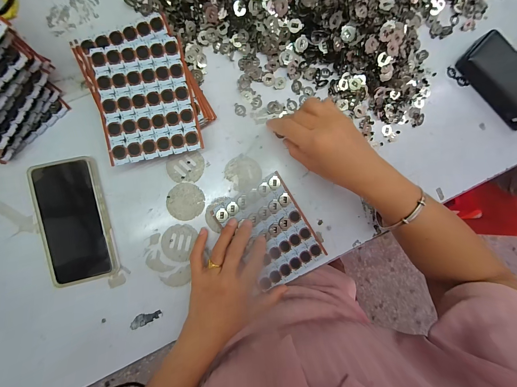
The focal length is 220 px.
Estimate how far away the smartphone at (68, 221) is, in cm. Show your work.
Opposite edges: (59, 160), (88, 280)
Physical size across the line of sight ≈ 16.8 cm
Apparent size = √((88 − 59)² + (280 − 160)²) = 123 px
Depth = focal length × physical size / apparent size = 220 × 16.8 / 123 = 30.0 cm
